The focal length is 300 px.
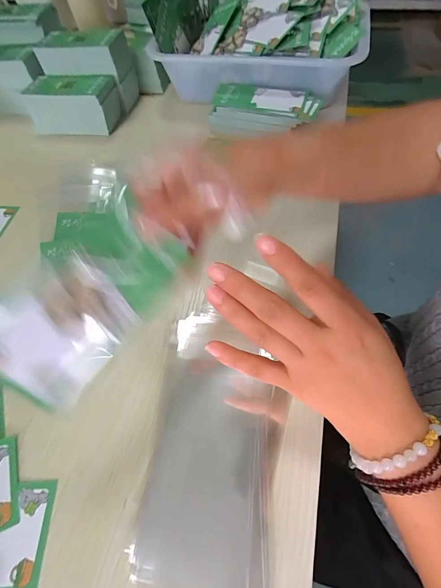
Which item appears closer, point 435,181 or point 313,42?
point 435,181

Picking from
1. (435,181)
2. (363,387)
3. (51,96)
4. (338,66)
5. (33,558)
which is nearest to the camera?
(363,387)

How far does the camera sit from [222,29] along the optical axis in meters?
0.460

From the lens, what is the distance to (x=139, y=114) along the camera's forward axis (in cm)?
52.2

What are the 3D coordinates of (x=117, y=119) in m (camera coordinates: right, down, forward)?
(-0.172, -0.291, 0.500)

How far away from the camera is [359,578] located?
0.375 m

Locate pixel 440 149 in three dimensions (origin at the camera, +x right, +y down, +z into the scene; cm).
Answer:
(18.9, -12.4, 25.7)

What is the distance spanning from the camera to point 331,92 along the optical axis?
45.7 centimetres

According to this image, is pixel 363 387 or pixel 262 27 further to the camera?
pixel 262 27

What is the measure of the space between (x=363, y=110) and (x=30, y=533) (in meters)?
2.215

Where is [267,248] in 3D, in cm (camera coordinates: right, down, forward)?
(2.7, -2.6, 17.2)

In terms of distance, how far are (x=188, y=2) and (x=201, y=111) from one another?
186mm

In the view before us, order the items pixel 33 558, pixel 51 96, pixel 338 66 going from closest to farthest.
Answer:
pixel 33 558, pixel 338 66, pixel 51 96

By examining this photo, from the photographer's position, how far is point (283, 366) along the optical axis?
7.85 inches

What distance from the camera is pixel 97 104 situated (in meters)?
0.450

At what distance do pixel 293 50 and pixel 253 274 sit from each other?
0.337 meters

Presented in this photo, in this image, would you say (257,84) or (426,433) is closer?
(426,433)

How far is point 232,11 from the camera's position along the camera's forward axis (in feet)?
1.502

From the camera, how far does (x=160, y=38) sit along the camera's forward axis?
0.438 m

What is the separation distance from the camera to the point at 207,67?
0.452 meters

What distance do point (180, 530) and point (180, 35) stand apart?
640mm

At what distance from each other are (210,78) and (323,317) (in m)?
0.470

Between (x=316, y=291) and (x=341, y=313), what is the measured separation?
0.021 meters
